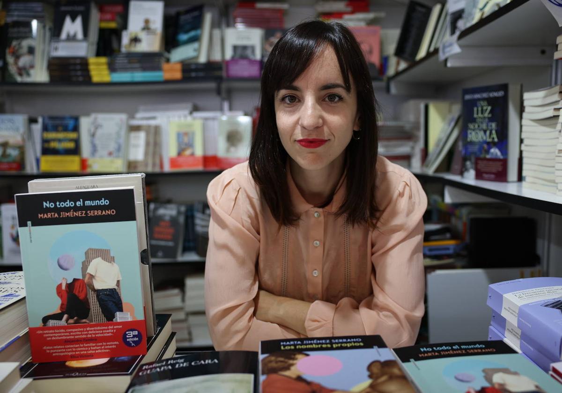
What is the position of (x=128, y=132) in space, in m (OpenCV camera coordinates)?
(-0.94, -0.39, 2.29)

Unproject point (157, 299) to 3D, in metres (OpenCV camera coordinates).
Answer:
(-0.78, 0.64, 2.32)

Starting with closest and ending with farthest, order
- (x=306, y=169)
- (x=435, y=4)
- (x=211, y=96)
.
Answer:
1. (x=306, y=169)
2. (x=435, y=4)
3. (x=211, y=96)

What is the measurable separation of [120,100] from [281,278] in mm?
2105

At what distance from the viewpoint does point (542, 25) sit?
115 centimetres

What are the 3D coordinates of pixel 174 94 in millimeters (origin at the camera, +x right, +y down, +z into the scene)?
(-749, -723, 2617)

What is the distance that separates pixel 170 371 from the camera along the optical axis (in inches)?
22.4

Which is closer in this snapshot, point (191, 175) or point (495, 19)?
point (495, 19)

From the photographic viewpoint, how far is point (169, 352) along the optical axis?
30.5 inches

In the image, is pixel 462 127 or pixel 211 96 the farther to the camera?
pixel 211 96

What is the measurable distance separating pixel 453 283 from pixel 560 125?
0.75 m

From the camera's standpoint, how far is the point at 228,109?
8.54 ft

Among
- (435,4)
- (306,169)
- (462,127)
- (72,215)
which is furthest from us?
(435,4)

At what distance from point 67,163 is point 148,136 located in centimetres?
52

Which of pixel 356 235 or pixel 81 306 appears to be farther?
pixel 356 235

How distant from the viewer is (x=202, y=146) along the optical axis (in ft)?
7.48

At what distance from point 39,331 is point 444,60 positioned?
5.50ft

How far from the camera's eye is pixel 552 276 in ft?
4.87

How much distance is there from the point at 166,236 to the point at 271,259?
1365 mm

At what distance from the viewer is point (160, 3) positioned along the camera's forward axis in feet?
7.58

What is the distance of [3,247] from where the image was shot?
2.32 m

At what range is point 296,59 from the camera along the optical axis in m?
0.92

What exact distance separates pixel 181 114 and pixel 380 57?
1359 mm
